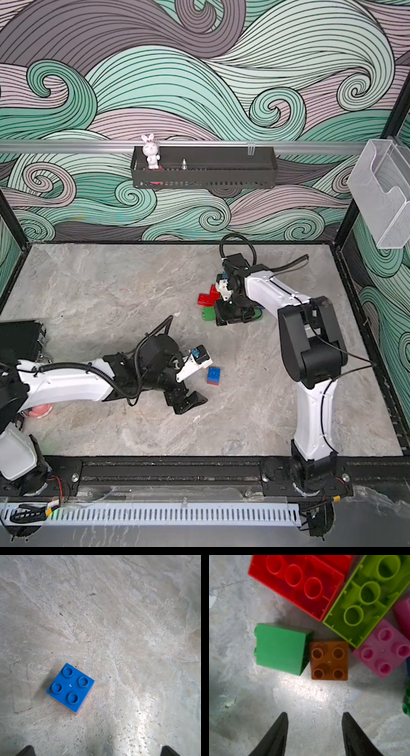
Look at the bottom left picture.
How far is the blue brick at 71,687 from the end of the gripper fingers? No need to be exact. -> 0.05 m.
